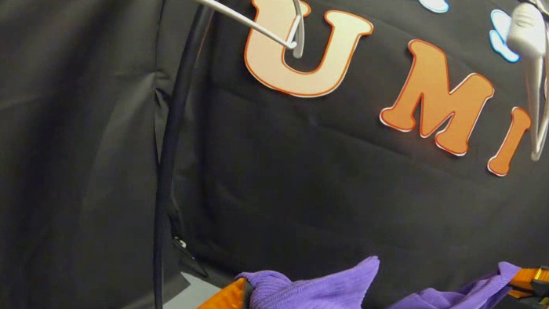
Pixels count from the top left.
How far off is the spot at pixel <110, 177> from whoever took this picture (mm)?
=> roughly 567 mm
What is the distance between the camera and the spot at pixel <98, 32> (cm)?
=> roughly 39 cm
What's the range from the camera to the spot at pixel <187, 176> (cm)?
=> roughly 86 cm
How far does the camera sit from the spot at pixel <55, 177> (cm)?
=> roughly 41 cm
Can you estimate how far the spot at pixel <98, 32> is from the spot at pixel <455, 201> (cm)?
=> roughly 115 cm
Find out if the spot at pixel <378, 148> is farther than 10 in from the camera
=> yes
